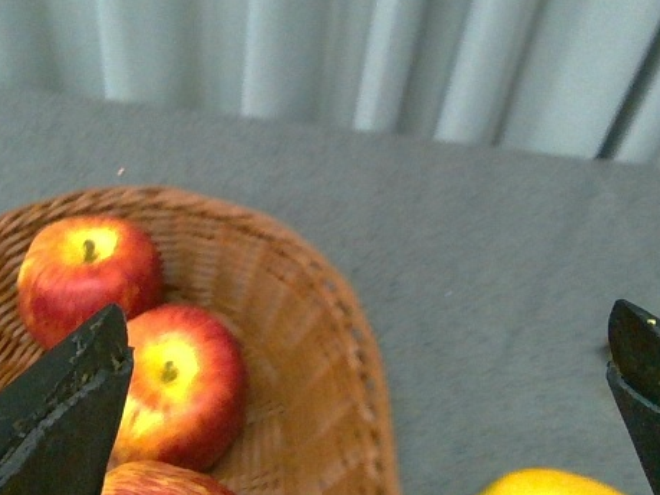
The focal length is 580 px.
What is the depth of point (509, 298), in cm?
39.9
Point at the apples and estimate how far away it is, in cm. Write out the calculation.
Location: (88, 266)
Endpoints: (17, 297), (155, 247)
Size in the image = sqrt((155 - 17)^2 + (297 - 247)^2) = 147 px
Physical size ≈ 6.8 cm
Distance from the camera = focal length * physical size / size in the image = 580 * 6.8 / 147 = 26.8 cm
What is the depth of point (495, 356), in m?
0.356
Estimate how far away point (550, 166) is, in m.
0.553
